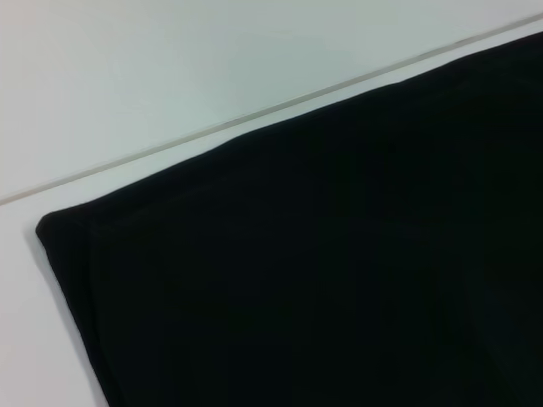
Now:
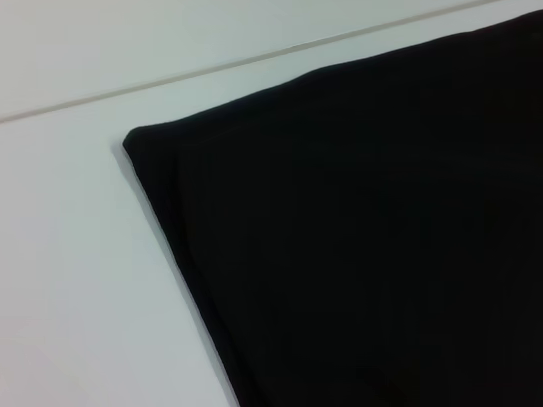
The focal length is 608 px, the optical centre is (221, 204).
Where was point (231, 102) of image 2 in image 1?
[154, 177]
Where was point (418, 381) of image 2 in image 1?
out of view
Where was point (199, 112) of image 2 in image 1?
[119, 190]
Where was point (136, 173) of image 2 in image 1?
[48, 262]
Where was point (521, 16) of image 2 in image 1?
[456, 71]
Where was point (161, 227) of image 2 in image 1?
[73, 324]
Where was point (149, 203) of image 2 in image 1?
[61, 296]
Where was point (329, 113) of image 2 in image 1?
[256, 186]
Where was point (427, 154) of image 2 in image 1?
[357, 228]
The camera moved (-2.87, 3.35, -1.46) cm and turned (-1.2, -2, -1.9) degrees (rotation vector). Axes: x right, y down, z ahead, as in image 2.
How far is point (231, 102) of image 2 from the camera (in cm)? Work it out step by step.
In image 1: (154, 177)
Lens distortion: small
Without the rotation = (154, 177) rotated by (1.2, 2, 1.9) degrees = (176, 162)
Shift in y = 162 - 102 = 60 px
Pixels from centre = 162 - 204 = -42 px
Depth = (focal length × move down - pixels from centre × move ahead) / shift = (608 × 3.35 - (-42) × (-1.46)) / 60 = (2036.8 - 61.32) / 60 = 1975.48 / 60 = 32.9 cm
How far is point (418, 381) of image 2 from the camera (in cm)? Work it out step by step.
In image 1: out of view, so can't triangulate
Depth by eye ≈ 24.3 cm
